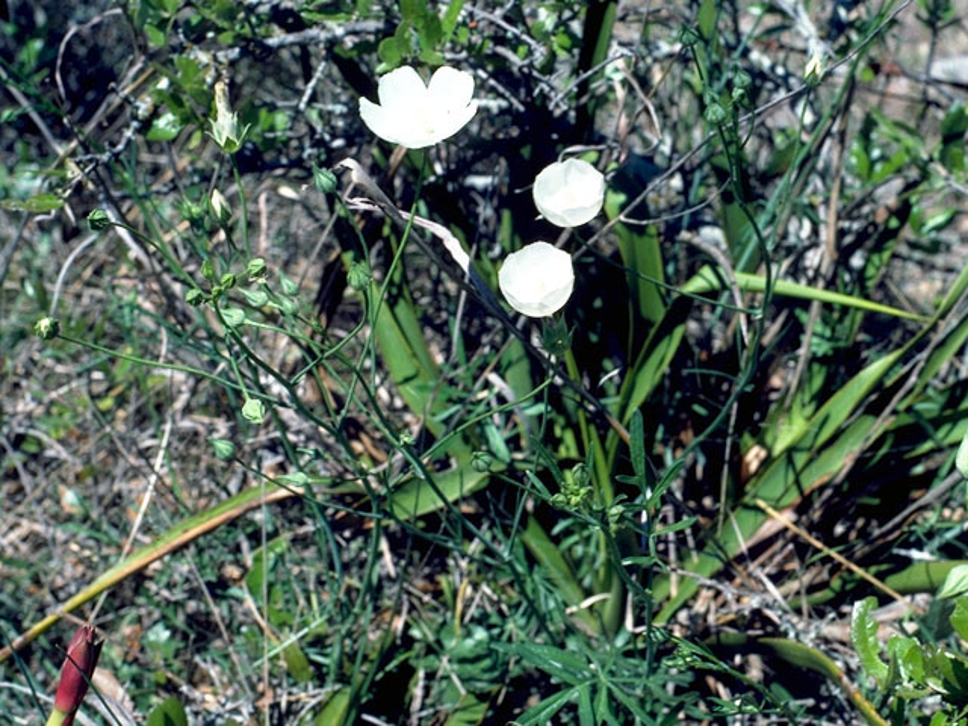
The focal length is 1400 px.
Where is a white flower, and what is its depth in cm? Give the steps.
Position in the image: (421, 106)
Edges: (363, 118), (472, 94)
Size in the image = √((472 - 363)² + (118 - 94)²) = 112 px
Actual size ≈ 4.9 cm
Depth = focal length · actual size / size in the image = 1400 · 4.9 / 112 = 61.3 cm
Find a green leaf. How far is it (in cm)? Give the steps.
Position in the image: (796, 292)
Edges: (693, 277), (926, 319)
Size in the image = √((926 - 693)² + (319 - 277)²) = 237 px
Actual size ≈ 11.7 cm
Depth = focal length · actual size / size in the image = 1400 · 11.7 / 237 = 69.1 cm
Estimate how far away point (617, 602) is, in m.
0.693
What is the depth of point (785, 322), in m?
0.778
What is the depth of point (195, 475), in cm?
82.6
